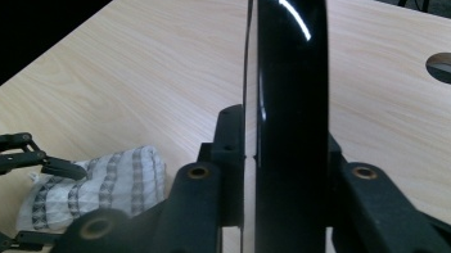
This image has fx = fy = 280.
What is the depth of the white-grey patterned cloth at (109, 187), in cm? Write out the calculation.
Physical size ≈ 14.9 cm
Edges: (20, 208), (164, 175)
Apparent size = √((164 − 20)² + (208 − 175)²) = 148 px
Distance from the camera = focal length × physical size / apparent size = 280 × 14.9 / 148 = 28.2 cm
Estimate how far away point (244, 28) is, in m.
0.419
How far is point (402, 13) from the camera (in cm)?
38.1
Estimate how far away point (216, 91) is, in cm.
36.1
